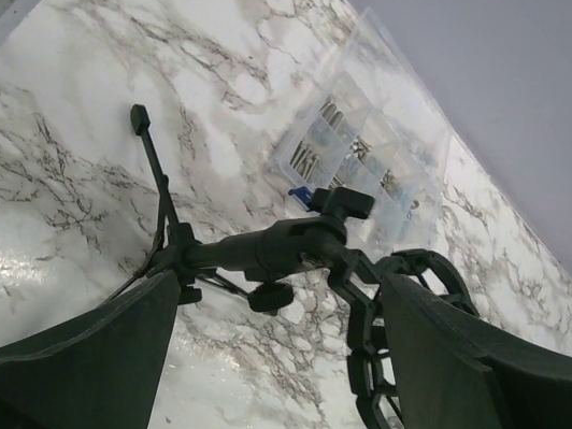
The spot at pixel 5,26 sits 0.280 m from the camera.
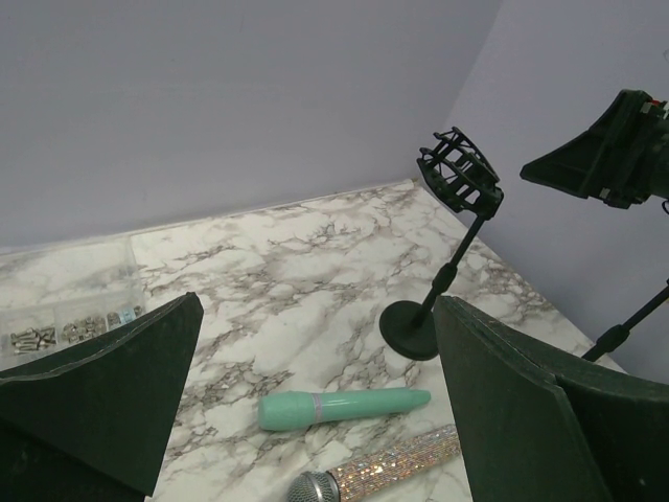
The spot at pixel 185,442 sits 0.456 m from the camera.
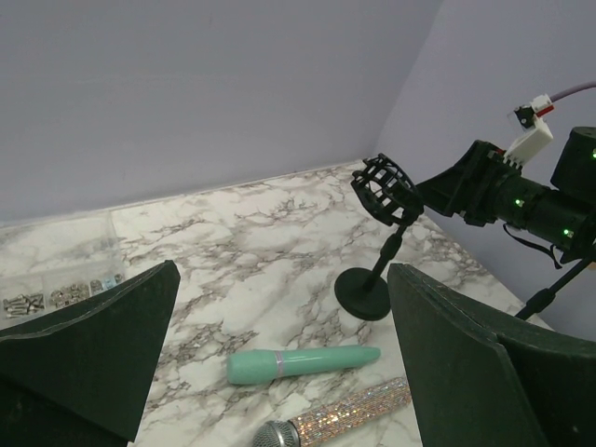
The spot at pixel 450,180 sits 0.471 m from the camera.
